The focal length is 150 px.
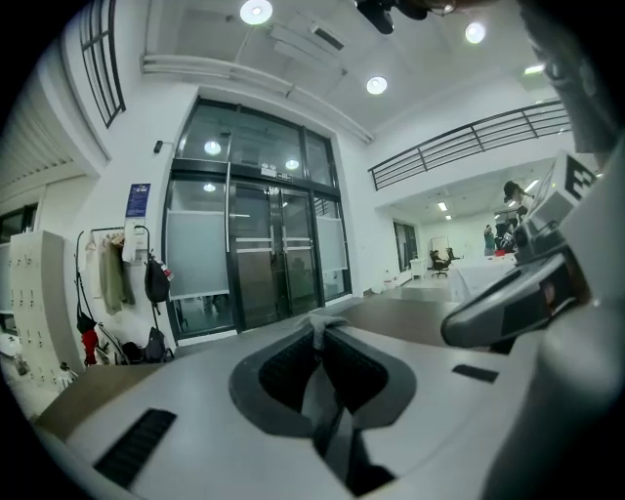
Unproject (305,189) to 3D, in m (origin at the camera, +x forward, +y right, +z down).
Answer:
(2.926, -0.209, -1.290)

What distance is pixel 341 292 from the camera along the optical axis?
337.6 centimetres

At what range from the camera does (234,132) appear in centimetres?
217.0

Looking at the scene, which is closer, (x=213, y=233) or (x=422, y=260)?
(x=213, y=233)

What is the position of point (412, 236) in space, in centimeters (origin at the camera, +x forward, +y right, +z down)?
(590.1, 432.8, -68.7)

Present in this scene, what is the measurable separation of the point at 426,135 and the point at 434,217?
385.3 cm

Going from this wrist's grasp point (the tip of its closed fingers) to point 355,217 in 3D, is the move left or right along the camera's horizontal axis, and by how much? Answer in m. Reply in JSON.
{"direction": "right", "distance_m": 0.950}

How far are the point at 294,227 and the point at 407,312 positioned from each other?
8.040 feet

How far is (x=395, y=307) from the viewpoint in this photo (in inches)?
22.26

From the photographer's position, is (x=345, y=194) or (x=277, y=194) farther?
(x=345, y=194)

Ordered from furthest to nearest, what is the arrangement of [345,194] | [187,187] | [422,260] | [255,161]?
[422,260]
[345,194]
[255,161]
[187,187]

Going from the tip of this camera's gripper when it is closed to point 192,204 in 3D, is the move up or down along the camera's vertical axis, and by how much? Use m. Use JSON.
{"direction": "up", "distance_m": 0.756}

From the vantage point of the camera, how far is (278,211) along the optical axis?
255.2 cm

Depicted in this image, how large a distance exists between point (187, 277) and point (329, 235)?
272.8 cm

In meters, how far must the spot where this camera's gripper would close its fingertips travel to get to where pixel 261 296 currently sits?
2.388

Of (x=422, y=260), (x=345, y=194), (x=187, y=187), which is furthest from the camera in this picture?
(x=422, y=260)

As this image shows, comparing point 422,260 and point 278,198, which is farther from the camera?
point 422,260

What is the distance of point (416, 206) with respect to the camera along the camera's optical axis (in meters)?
4.230

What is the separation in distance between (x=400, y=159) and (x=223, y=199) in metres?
4.255

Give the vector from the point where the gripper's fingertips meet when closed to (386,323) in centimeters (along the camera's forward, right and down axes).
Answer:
(33.1, 22.9, 18.6)

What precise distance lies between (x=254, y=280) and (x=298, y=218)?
4.566 feet

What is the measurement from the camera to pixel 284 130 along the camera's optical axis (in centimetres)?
287.1

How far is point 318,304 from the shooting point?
9.342 ft

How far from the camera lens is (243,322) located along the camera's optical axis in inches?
78.09

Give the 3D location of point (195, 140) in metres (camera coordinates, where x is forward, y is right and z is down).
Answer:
(1.749, -2.035, -1.915)

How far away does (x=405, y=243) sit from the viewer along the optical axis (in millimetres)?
5436

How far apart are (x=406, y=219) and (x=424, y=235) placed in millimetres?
1418
